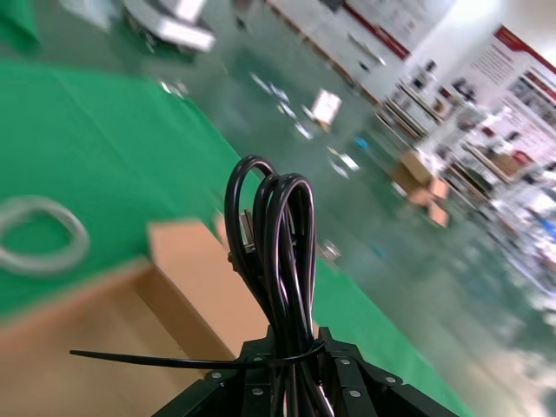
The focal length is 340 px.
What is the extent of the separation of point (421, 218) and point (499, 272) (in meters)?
1.675

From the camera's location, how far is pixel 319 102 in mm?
3703

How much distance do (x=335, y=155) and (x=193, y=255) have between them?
3693 millimetres

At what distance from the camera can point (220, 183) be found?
2.197ft

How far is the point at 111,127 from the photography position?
58.6 cm

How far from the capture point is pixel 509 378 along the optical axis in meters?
2.964

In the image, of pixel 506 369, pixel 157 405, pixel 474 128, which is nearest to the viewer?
pixel 157 405

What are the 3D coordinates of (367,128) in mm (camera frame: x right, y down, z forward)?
(1448, -1358, 5595)

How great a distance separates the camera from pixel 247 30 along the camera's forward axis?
5.046 meters

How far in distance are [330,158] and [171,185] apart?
339.2cm

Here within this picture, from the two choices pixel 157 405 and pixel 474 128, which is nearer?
pixel 157 405

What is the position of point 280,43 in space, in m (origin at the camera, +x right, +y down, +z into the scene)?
(0.004, -2.842, 5.740)

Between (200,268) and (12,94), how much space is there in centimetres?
38.7

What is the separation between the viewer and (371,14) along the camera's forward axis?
618.5 cm

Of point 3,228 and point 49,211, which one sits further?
point 49,211

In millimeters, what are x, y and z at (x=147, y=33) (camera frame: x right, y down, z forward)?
(-1008, -1347, 2562)

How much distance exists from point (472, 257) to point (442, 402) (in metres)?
4.608

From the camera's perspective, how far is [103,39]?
240.9cm

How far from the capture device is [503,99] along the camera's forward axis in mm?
5804

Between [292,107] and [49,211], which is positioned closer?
[49,211]

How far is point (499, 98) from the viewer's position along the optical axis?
5821mm

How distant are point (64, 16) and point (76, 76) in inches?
89.79

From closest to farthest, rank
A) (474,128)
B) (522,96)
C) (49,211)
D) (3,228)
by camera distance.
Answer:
(3,228) < (49,211) < (474,128) < (522,96)
